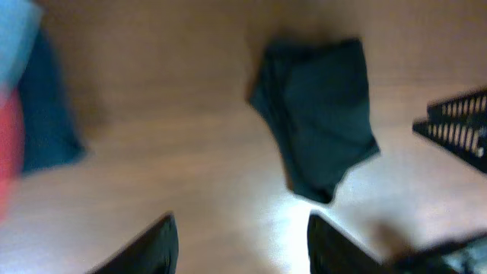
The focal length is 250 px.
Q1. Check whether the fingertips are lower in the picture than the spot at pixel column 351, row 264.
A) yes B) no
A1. B

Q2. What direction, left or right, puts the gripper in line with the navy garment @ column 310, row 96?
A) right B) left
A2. A

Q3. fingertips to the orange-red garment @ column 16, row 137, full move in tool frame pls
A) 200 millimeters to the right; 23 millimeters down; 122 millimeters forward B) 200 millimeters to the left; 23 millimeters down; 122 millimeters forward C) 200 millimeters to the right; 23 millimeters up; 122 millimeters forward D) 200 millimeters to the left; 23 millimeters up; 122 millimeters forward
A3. B

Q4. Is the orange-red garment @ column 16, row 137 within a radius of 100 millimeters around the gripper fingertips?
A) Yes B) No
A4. B

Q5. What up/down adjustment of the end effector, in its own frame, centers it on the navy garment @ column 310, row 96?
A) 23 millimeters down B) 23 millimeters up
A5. A

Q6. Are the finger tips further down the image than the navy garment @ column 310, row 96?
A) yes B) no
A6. A

